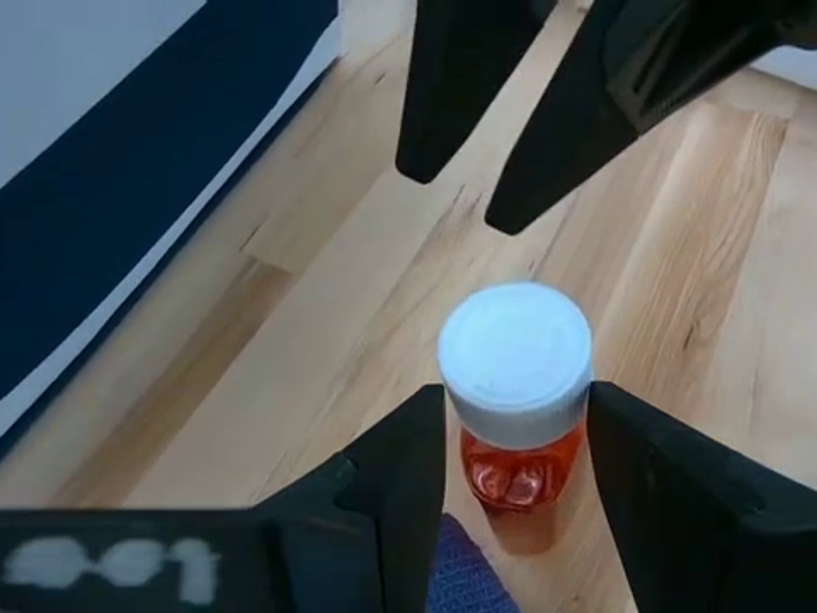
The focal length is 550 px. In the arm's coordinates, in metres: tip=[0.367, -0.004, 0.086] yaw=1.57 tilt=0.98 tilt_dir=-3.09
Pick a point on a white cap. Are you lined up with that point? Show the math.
White cap: pixel (516, 348)
Where the gripper would land if lowered vertically: (523, 408)
Error right in the image ≈ -0.001 m
Error up in the image ≈ 0.007 m
Image right, in the arm's axes = (cos(yaw), sin(yaw)) = (cos(1.57), sin(1.57)) = (0.001, 1.000)
Image up, in the arm's axes = (-sin(yaw), cos(yaw)) = (-1.000, 0.001)
Move = error right × image right + error up × image up = -0.001 × (0.001, 1.000) + 0.007 × (-1.000, 0.001) = (-0.007, -0.001) m
Goal = tip + move = (0.367, -0.004) + (-0.007, -0.001) = (0.360, -0.005) m
Distance to move = √((-0.007)² + (-0.001)²) = 0.007 m
Lined up (within 0.02 m)? 0.007 < 0.02, so yes
